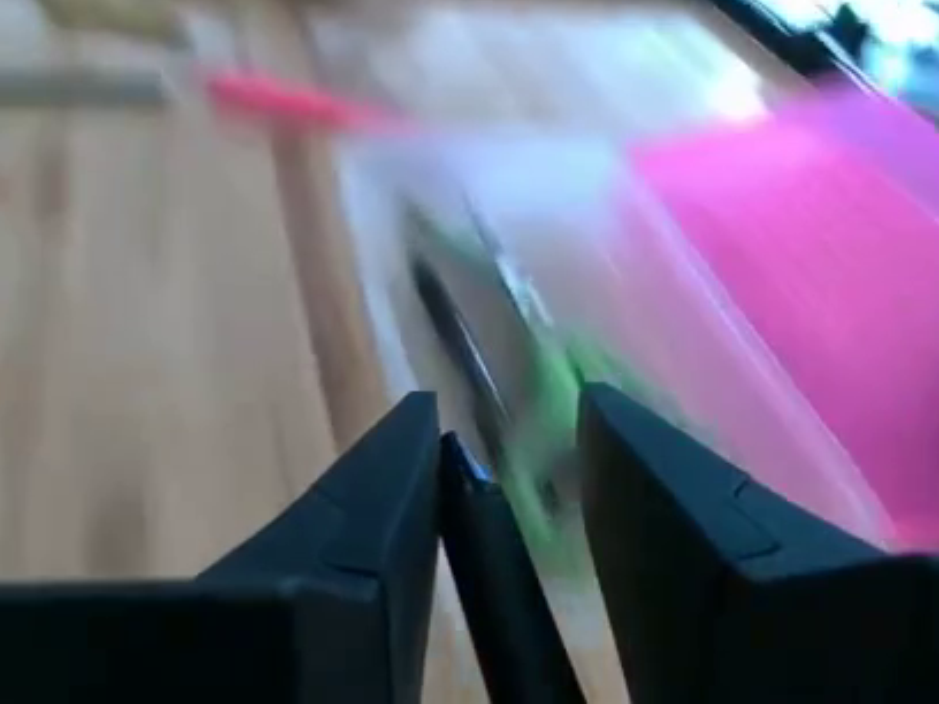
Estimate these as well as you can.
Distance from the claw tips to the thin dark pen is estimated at one inch.
